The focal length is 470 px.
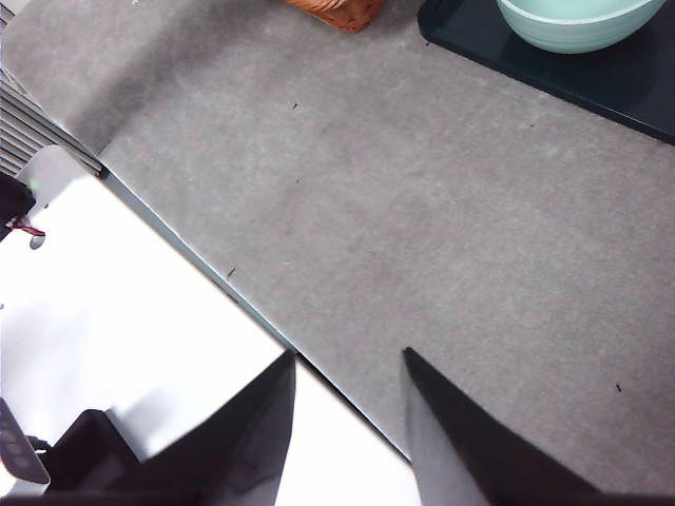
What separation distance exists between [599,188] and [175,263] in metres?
0.32

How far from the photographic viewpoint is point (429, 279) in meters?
0.32

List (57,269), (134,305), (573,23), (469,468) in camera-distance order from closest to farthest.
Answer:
1. (469,468)
2. (573,23)
3. (134,305)
4. (57,269)

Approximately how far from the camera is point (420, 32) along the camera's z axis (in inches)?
15.60

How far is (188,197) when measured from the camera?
41.9cm

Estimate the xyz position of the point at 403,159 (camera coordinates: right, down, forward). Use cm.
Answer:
(4.3, -7.0, 35.9)

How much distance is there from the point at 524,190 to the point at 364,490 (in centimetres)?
21.7

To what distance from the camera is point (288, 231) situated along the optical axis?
0.37m

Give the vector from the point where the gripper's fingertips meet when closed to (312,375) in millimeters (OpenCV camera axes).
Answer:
(-24, 55, 200)

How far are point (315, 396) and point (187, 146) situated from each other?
26.5cm

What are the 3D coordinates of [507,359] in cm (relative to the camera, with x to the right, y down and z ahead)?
(9.7, 6.5, 28.7)

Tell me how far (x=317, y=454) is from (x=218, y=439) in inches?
9.54

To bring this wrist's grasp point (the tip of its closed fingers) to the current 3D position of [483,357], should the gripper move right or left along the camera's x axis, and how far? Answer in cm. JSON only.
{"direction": "right", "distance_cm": 8.3}

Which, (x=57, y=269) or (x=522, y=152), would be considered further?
(x=57, y=269)

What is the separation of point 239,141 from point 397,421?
0.27m

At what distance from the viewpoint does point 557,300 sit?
0.948ft

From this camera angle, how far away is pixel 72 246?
44.2 centimetres

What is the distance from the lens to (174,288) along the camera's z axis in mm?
387

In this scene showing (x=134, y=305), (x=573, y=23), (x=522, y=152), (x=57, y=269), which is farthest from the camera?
(x=57, y=269)

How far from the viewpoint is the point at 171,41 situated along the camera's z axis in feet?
1.66

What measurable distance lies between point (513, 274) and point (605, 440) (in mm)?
104

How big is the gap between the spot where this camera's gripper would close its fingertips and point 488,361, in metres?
0.19

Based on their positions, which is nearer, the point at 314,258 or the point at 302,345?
the point at 302,345

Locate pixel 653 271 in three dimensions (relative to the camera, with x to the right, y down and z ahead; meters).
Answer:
(0.179, 0.012, 0.278)

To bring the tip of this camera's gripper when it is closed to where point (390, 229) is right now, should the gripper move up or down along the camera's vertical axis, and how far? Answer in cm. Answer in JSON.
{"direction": "up", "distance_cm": 4.6}

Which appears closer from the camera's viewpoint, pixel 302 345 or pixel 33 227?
pixel 302 345

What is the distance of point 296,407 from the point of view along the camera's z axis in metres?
0.32
